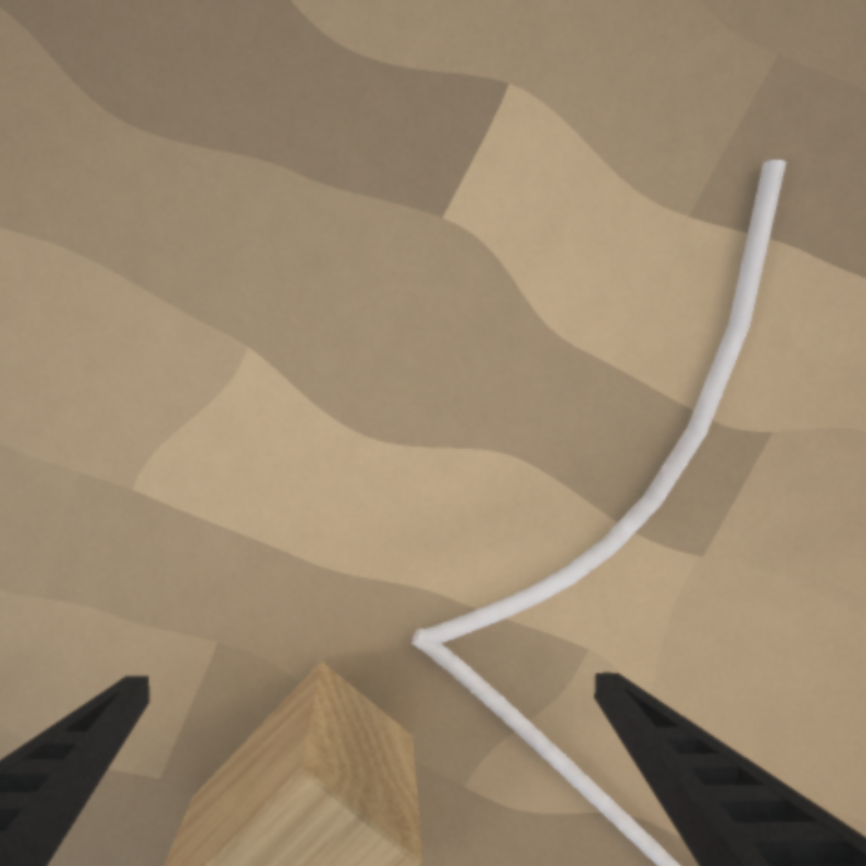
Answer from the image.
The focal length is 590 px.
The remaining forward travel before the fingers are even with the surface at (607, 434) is 0.05 meters.
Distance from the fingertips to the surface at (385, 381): 0.08 meters.
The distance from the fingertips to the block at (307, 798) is 0.03 meters.
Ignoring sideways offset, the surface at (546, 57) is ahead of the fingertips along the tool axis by 0.04 meters.
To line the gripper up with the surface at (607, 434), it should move 0.06 meters right and 0.05 meters up.
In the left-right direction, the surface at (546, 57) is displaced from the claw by 0.04 meters right.
